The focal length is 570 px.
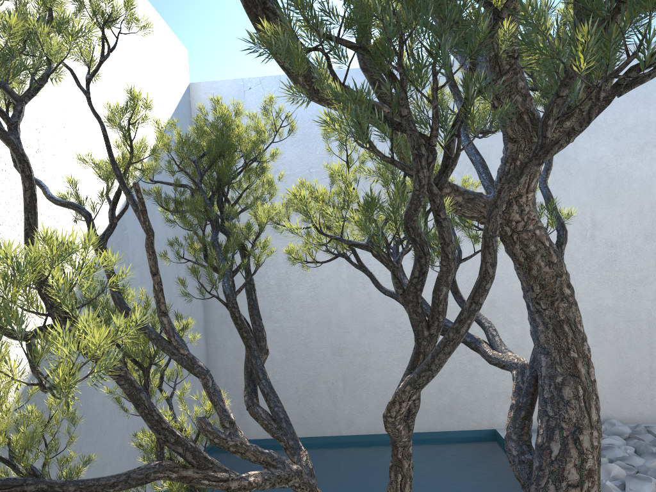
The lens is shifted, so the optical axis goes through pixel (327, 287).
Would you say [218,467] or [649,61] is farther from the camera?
[218,467]

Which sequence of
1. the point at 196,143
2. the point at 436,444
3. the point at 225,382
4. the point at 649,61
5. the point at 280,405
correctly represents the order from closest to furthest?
the point at 649,61 < the point at 280,405 < the point at 196,143 < the point at 436,444 < the point at 225,382

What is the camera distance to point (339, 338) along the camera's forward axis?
4.28 m

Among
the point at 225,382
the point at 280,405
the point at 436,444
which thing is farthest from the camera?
the point at 225,382

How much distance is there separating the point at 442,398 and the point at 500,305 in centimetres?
82

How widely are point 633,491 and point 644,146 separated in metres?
2.51

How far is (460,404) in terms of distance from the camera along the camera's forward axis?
13.9 ft

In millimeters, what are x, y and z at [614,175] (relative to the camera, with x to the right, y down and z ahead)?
(2081, -814, 4121)

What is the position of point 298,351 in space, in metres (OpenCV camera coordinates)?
(-0.23, 0.49, 4.31)

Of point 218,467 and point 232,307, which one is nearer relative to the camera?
point 218,467

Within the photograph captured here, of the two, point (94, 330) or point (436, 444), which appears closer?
point (94, 330)

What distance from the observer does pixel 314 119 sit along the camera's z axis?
4273 mm

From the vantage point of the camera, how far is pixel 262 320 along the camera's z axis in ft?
14.2

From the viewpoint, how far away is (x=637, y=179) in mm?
4113

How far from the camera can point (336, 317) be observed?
428cm

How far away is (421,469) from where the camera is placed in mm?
3576

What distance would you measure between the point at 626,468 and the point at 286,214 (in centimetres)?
242

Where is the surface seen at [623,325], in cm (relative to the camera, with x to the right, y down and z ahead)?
(215, 28, 413)

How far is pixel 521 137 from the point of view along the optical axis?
1.22 meters

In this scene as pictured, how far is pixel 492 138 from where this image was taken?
4179 mm

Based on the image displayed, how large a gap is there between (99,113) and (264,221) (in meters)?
1.50

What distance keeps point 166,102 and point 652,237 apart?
3.56 meters

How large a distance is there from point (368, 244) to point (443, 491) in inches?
100
